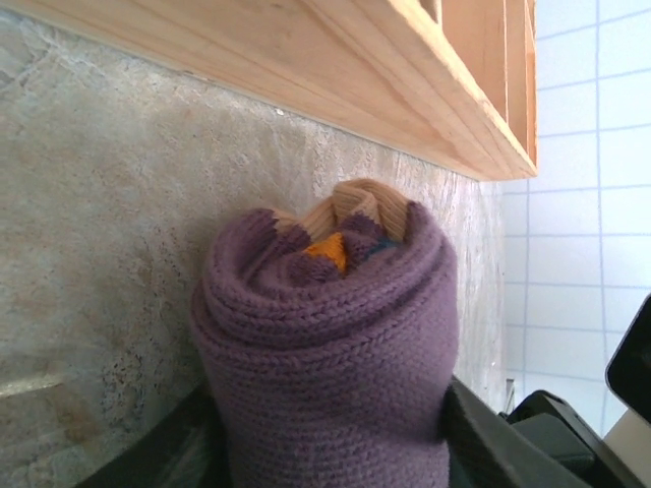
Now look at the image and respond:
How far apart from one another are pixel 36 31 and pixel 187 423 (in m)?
0.068

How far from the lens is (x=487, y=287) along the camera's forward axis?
1.365 feet

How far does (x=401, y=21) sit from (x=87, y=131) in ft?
0.192

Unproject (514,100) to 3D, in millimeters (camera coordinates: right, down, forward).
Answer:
(129, -99, 268)

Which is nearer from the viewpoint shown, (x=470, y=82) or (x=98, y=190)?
(x=98, y=190)

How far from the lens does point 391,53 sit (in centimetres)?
8.1

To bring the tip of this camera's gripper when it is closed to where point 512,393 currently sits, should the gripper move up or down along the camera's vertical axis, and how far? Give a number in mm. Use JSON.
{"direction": "down", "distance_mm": 185}

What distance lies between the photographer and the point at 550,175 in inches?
21.79

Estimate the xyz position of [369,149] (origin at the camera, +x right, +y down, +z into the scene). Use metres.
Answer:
(0.020, -0.041, 0.172)

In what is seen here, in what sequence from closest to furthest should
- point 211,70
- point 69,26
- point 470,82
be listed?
point 69,26 → point 211,70 → point 470,82

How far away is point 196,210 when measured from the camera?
0.301 ft

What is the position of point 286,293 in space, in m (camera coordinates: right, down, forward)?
(-0.007, 0.008, 0.069)

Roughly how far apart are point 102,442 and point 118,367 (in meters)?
0.013

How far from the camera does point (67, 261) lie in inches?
2.67

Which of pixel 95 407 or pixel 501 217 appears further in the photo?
pixel 501 217

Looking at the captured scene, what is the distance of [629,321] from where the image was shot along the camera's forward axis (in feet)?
1.701

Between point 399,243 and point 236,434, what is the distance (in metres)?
0.048

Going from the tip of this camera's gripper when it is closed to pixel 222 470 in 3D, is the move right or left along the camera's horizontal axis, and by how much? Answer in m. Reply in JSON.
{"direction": "left", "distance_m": 0.022}

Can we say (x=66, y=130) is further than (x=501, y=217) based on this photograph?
No

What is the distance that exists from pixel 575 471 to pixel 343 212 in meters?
0.110

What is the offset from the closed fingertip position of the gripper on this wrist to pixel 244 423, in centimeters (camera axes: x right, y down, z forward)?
(-1.5, -0.2, -2.7)

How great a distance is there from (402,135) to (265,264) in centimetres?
10.1

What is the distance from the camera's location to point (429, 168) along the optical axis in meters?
0.246

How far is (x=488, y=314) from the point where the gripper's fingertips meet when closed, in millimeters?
371

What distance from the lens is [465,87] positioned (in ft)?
0.350

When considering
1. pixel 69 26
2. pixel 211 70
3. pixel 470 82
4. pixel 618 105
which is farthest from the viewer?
pixel 618 105

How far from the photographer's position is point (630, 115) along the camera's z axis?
0.506 metres
